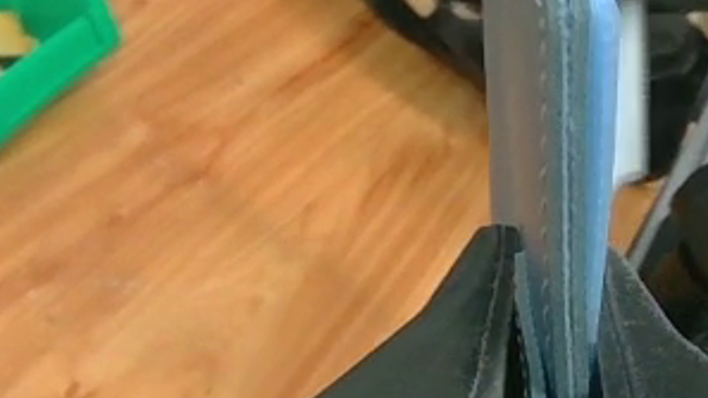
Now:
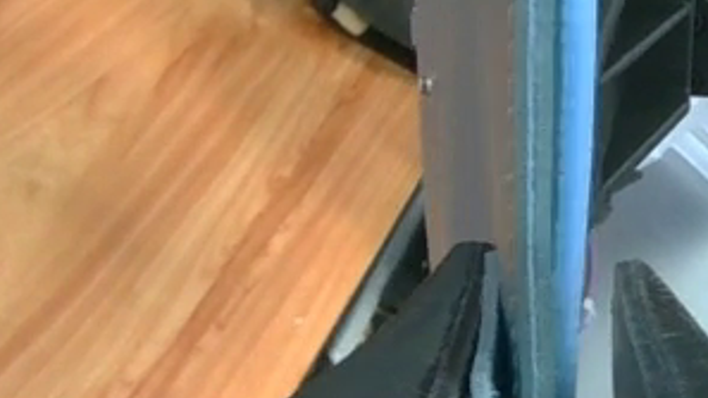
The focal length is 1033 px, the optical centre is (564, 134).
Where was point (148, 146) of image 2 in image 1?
[356, 259]
